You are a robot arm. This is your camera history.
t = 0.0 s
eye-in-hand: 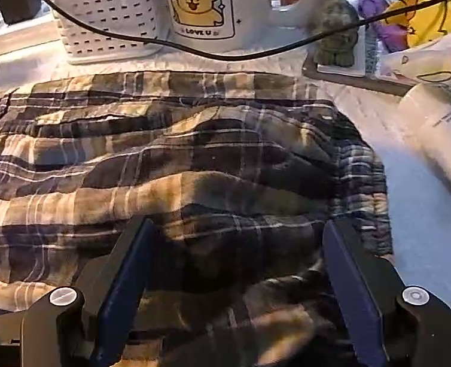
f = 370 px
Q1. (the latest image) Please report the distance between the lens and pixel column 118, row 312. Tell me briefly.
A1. 8.4 centimeters or so.

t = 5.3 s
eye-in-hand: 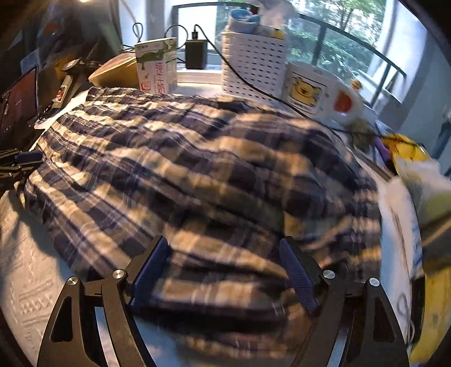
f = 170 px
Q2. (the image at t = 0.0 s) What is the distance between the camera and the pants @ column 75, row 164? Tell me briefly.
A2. 16.8 centimeters or so.

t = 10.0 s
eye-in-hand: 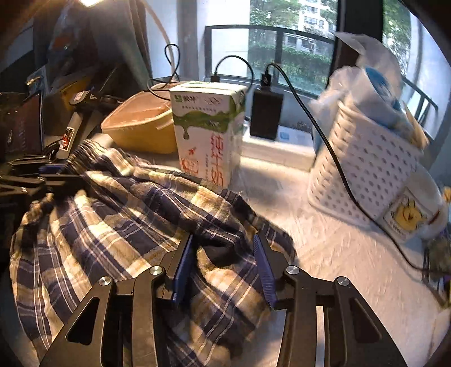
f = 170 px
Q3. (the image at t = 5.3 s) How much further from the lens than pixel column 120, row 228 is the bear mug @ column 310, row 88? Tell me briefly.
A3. Looks like 8.7 centimeters.

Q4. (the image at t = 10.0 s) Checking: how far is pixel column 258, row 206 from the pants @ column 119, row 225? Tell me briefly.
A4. Somewhere around 13.4 centimeters.

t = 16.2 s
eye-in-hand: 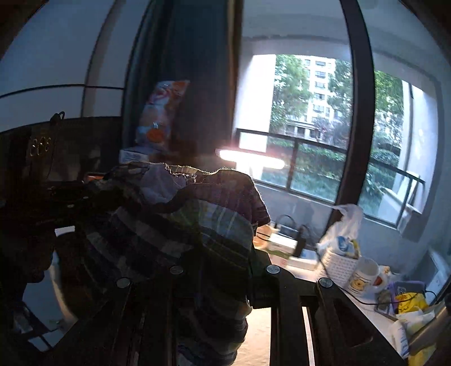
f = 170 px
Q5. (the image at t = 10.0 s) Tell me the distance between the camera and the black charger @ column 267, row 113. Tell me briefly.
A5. It's roughly 20.1 centimeters from the lens.

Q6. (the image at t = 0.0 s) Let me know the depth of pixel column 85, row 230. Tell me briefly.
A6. I'd say 13.6 centimeters.

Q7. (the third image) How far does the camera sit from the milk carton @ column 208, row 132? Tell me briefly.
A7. The depth is 15.5 centimeters.

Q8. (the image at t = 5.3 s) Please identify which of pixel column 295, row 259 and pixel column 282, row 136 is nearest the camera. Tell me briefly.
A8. Pixel column 295, row 259, it seems.

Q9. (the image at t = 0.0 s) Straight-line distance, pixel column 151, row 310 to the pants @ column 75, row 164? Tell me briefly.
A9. I get 8.5 centimeters.

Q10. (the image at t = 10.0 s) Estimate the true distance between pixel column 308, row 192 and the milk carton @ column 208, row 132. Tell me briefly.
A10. Somewhere around 13.1 centimeters.

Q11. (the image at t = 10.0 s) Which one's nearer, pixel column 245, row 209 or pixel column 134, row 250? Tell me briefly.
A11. pixel column 134, row 250

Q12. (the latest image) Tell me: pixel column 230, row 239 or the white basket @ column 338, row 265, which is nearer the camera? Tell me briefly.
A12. The nearer one is pixel column 230, row 239.

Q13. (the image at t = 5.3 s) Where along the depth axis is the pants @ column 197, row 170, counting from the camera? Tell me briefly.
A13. That's 13.1 centimeters.

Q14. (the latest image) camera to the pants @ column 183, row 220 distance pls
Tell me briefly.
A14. Close to 11.5 centimeters.

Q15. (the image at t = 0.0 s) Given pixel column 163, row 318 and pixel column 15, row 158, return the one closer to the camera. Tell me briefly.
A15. Pixel column 163, row 318 is nearer the lens.

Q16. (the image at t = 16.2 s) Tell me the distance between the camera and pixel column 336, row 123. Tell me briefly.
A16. The camera is 44.8 centimeters from pixel column 336, row 123.

